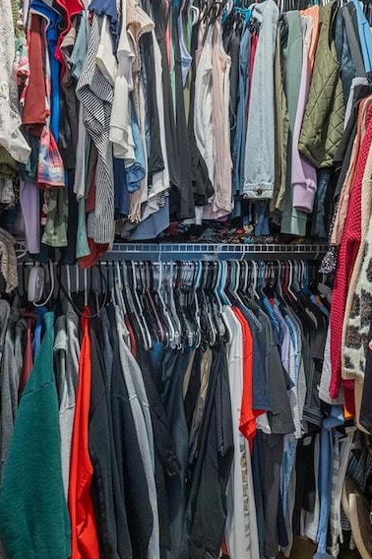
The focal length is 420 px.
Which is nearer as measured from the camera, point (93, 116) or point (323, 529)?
point (93, 116)

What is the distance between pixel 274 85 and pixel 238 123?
186 mm

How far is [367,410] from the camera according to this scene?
1089 millimetres

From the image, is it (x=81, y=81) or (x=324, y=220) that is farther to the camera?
(x=324, y=220)

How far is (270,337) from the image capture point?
1.50 metres

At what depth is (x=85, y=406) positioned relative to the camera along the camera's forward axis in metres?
1.37

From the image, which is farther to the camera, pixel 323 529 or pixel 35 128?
pixel 323 529

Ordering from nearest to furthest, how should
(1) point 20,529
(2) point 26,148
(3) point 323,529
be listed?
(2) point 26,148, (1) point 20,529, (3) point 323,529

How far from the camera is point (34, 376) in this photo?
130cm

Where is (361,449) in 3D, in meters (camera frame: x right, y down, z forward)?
(0.67, 0.63, 1.63)

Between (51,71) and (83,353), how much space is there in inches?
33.7

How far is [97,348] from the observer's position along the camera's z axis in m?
1.41

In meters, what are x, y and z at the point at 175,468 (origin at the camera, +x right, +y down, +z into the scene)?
(-0.03, 0.63, 1.49)

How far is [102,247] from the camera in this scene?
1.34m

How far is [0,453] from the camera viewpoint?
1.34 metres

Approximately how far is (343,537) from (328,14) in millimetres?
2019

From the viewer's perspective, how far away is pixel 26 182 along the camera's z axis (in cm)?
121

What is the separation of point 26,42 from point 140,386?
1095 mm

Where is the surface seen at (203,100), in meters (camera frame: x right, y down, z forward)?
(0.06, -0.61, 1.35)

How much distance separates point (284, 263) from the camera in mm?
1795

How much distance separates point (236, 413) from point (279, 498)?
0.42 meters

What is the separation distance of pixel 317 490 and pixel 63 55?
1798 mm

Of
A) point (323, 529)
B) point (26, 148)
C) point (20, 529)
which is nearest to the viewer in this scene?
point (26, 148)
